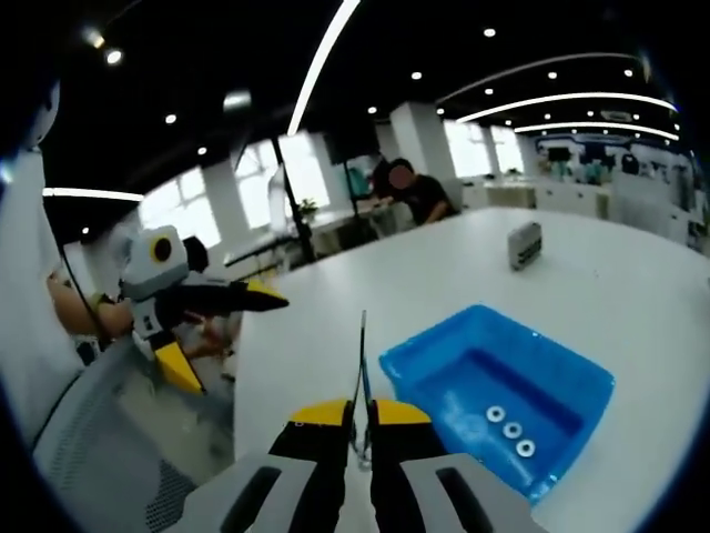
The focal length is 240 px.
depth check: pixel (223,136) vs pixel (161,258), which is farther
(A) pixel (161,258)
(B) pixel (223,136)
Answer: (B) pixel (223,136)
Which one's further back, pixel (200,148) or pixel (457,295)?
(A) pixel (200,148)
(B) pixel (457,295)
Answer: (A) pixel (200,148)
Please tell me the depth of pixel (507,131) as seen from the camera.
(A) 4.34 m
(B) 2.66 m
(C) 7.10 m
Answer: (A) 4.34 m
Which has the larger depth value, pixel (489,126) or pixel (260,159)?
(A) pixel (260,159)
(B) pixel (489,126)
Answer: (B) pixel (489,126)
